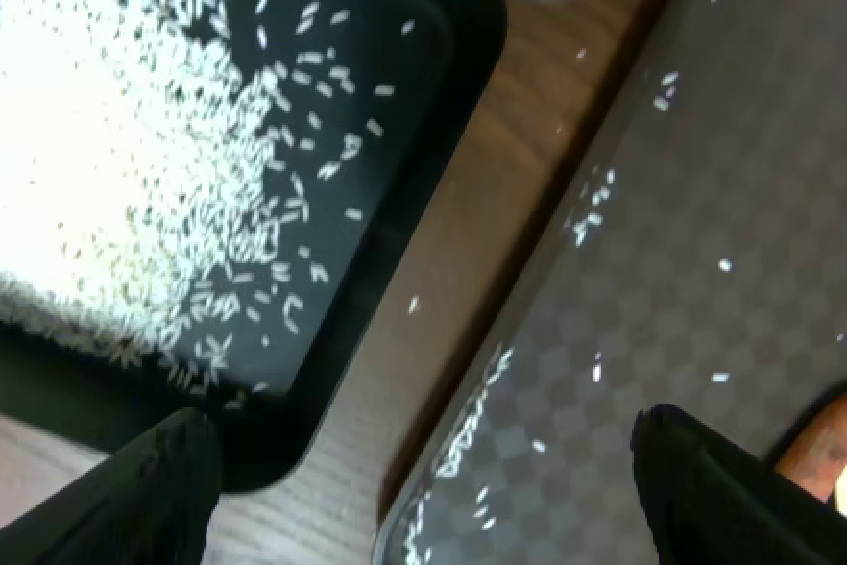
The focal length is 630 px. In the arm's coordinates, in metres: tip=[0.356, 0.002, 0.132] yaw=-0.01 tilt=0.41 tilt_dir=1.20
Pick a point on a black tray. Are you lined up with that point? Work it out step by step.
Black tray: pixel (436, 87)
Going straight down, the gripper lands at: (366, 298)
Error right in the image ≈ 0.027 m
Error up in the image ≈ 0.071 m
Image right, in the arm's axes = (cos(yaw), sin(yaw)) = (cos(-0.01), sin(-0.01)) = (1.000, -0.010)
Image up, in the arm's axes = (-sin(yaw), cos(yaw)) = (0.010, 1.000)
Move = error right * image right + error up * image up = 0.027 * (1.000, -0.010) + 0.071 * (0.010, 1.000) = (0.028, 0.071) m
New position = tip + move = (0.356, 0.002) + (0.028, 0.071) = (0.384, 0.073) m
Distance to move = sqrt(0.028^2 + 0.071^2) = 0.076 m
Lined up (within 0.02 m)? 0.076 >= 0.02, so no
